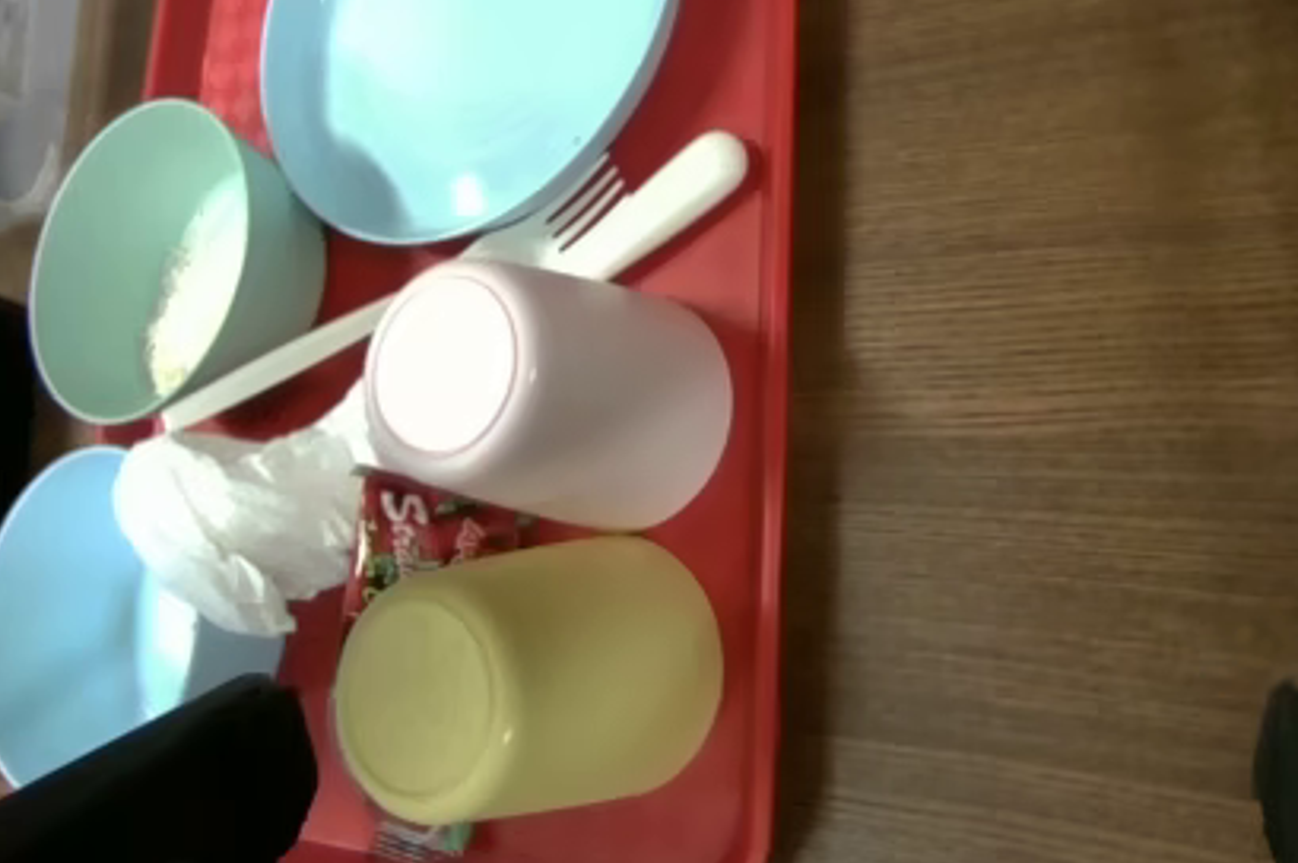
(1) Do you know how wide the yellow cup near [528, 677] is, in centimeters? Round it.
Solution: Something like 6 cm.
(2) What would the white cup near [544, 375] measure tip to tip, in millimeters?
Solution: Estimated 99 mm.
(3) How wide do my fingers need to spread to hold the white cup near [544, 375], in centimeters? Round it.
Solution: Something like 6 cm.
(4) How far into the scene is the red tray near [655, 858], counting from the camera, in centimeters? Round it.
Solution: The camera is 29 cm from the red tray near [655, 858].
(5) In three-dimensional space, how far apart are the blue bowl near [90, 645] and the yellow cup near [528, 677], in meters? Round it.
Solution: About 0.26 m apart.
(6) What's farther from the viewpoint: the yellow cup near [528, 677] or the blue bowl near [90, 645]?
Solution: The blue bowl is the farther one.
